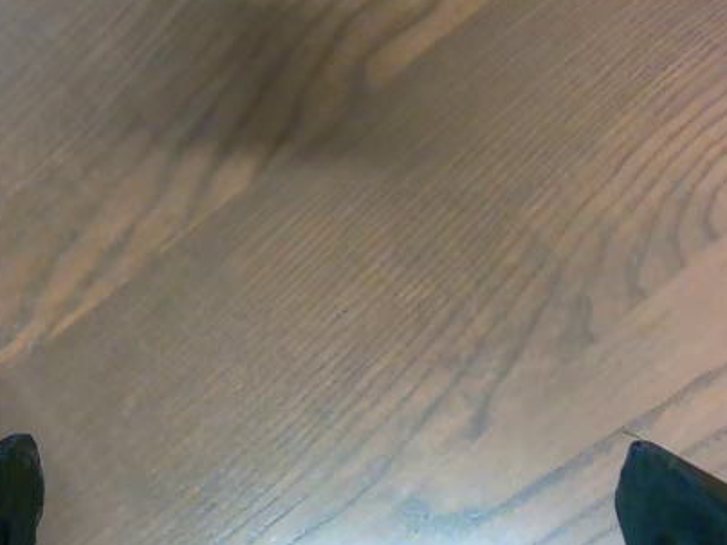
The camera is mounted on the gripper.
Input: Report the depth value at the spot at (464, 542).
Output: 29.7 cm
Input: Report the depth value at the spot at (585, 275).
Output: 31.6 cm
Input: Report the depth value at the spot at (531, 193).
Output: 32.2 cm
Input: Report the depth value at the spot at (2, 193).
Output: 32.0 cm
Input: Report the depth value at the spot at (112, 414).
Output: 30.4 cm
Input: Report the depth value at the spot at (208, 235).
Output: 31.8 cm
